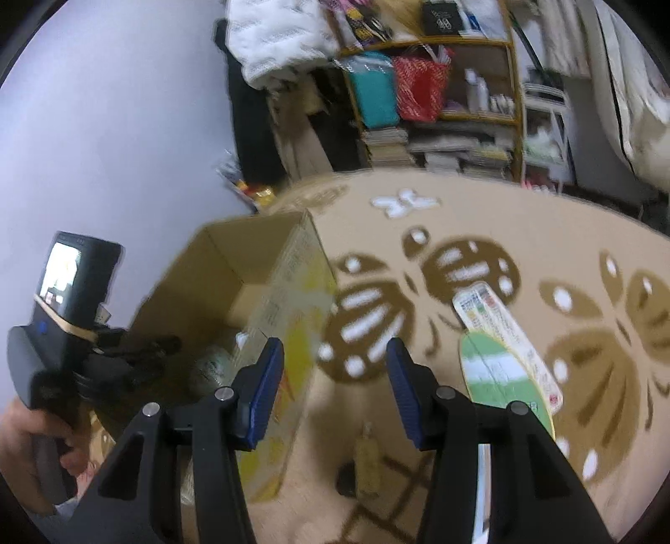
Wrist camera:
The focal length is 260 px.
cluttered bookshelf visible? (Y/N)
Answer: Y
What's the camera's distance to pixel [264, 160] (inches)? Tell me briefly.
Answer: The scene depth at pixel [264, 160] is 39.5 in.
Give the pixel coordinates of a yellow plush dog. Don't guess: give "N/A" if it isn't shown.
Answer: N/A
